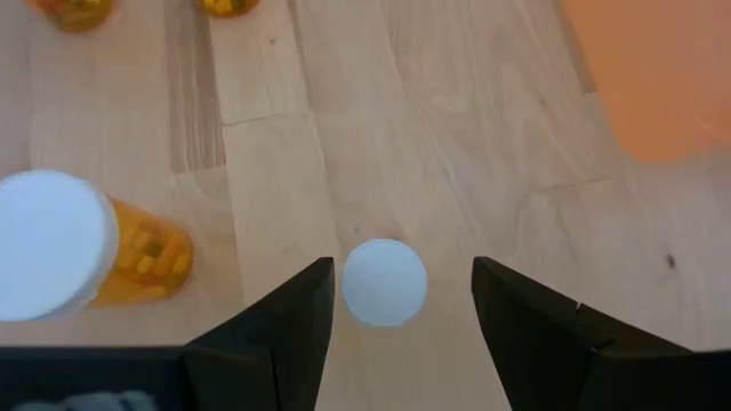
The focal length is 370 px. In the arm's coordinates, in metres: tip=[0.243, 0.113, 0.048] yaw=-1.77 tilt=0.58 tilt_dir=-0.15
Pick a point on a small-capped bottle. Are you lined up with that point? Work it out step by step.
Small-capped bottle: at (384, 283)
Going straight down, the gripper lands at: (402, 270)
Gap right in the image ~ -0.005 m
Gap up in the image ~ -0.004 m
Image right, in the arm's axes = (cos(yaw), sin(yaw)) = (cos(-1.77), sin(-1.77)) = (-0.198, -0.980)
Image up, in the arm's axes = (-sin(yaw), cos(yaw)) = (0.980, -0.198)
Move = gap right * image right + gap up * image up = -0.005 * (-0.198, -0.980) + (-0.004) * (0.980, -0.198) = (-0.003, 0.006) m
Goal = tip + move = (0.243, 0.113) + (-0.003, 0.006) = (0.240, 0.119) m
Distance to move = sqrt((-0.003)**2 + 0.006**2) = 0.007 m
Lined up (within 0.02 m)? 0.007 < 0.02, so yes
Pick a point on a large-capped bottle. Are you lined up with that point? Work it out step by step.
Large-capped bottle: at (69, 247)
Going straight down, the gripper lands at: (402, 270)
Gap right in the image ~ -0.099 m
Gap up in the image ~ 0.006 m
Image right, in the arm's axes = (cos(yaw), sin(yaw)) = (cos(-1.77), sin(-1.77)) = (-0.198, -0.980)
Image up, in the arm's axes = (-sin(yaw), cos(yaw)) = (0.980, -0.198)
Move = gap right * image right + gap up * image up = -0.099 * (-0.198, -0.980) + 0.006 * (0.980, -0.198) = (0.025, 0.096) m
Goal = tip + move = (0.243, 0.113) + (0.025, 0.096) = (0.268, 0.209) m
Distance to move = sqrt(0.025**2 + 0.096**2) = 0.099 m
Lined up (within 0.02 m)? 0.099 >= 0.02, so no
